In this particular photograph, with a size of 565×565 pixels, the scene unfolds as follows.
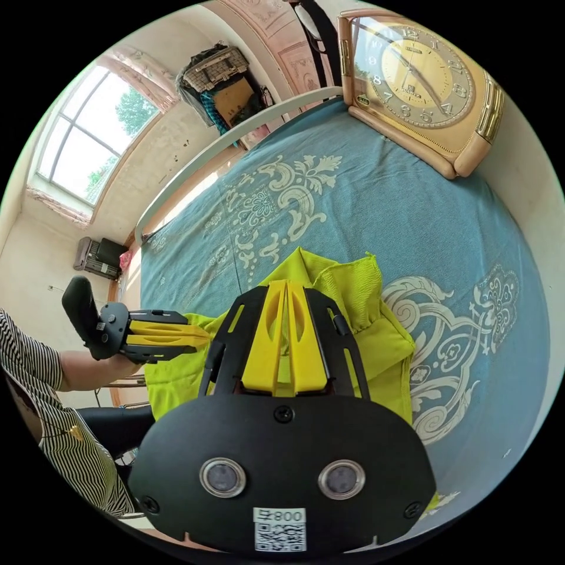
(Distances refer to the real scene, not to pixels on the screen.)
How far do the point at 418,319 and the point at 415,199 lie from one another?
16.8cm

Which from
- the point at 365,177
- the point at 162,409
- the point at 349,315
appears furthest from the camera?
the point at 162,409

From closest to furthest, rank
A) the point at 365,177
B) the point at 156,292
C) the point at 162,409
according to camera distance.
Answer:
the point at 365,177 → the point at 162,409 → the point at 156,292

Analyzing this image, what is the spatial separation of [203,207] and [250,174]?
14.5 cm

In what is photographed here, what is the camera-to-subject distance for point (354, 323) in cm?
15.5

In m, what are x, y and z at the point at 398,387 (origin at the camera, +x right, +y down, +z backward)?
(0.127, 0.113, -0.137)

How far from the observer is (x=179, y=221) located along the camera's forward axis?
1.293 ft

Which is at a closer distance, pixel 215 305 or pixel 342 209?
pixel 342 209

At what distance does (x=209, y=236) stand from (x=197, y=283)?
102 mm

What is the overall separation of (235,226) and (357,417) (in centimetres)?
31.9

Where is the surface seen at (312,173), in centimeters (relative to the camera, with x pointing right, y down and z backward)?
(5.0, -20.0, -25.3)

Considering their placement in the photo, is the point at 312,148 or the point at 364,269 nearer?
the point at 364,269

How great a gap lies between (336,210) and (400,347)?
19.5 centimetres

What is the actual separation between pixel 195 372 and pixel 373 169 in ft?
1.522

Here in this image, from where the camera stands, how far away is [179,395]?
0.818 ft

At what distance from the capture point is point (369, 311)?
0.503ft

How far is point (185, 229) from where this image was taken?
1.211 feet

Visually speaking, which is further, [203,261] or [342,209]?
[203,261]

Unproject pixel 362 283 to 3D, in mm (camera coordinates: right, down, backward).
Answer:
(77, -2, -153)

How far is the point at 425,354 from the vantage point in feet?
0.440

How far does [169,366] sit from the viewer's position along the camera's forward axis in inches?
10.91

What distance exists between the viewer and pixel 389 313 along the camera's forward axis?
15.7cm

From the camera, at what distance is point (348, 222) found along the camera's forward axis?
20.8cm
